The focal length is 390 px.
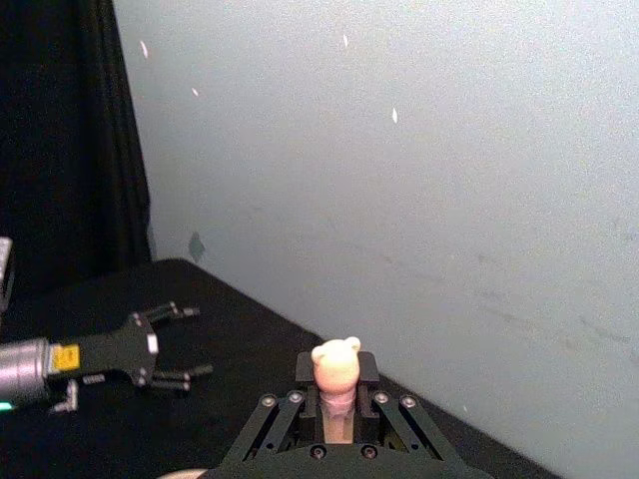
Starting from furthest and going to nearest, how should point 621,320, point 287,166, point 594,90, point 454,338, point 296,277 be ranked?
point 296,277
point 287,166
point 454,338
point 621,320
point 594,90

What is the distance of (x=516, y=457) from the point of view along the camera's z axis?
44.4 centimetres

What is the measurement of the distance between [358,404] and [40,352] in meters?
0.35

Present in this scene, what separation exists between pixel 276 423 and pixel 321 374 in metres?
0.03

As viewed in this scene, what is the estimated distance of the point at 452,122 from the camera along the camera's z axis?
1.382 feet

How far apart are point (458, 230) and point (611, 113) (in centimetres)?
17.6

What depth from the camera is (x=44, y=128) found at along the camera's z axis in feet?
2.74

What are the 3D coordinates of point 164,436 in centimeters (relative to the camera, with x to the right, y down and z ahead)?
(-18.1, 23.3, 46.0)

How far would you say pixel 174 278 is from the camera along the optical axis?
831 millimetres

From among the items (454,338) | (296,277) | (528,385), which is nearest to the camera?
(528,385)

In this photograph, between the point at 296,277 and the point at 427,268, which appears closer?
the point at 427,268

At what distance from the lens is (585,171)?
350mm

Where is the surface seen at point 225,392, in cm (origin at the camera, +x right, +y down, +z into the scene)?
(-12.5, 20.8, 53.0)

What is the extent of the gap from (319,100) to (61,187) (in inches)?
26.81

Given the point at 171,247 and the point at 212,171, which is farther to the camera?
the point at 171,247

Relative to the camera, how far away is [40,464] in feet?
1.38

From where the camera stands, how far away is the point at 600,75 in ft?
1.07

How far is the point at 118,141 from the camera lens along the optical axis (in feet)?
2.98

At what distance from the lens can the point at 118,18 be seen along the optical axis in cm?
85.8

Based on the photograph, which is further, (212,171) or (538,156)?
(212,171)

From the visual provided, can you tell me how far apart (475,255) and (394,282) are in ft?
0.40

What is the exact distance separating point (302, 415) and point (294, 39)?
1.749 feet

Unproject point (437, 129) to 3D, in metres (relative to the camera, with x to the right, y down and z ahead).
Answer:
(0.134, -0.123, 0.435)
